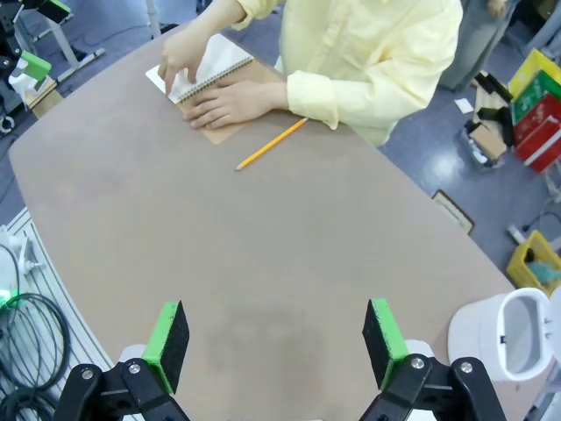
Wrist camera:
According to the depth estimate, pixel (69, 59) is 176.7 cm from the camera.
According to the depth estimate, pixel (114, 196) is 51.7 cm from the camera.
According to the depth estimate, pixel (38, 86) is 128.8 cm from the camera.
